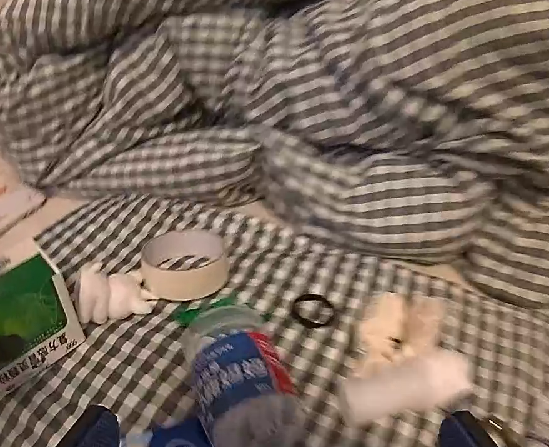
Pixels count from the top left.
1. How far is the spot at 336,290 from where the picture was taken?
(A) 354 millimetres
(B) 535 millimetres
(A)
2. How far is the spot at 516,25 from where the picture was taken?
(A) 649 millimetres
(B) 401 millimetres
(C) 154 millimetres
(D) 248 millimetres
(D)
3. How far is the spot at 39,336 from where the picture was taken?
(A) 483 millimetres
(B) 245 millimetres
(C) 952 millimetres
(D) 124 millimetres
(B)
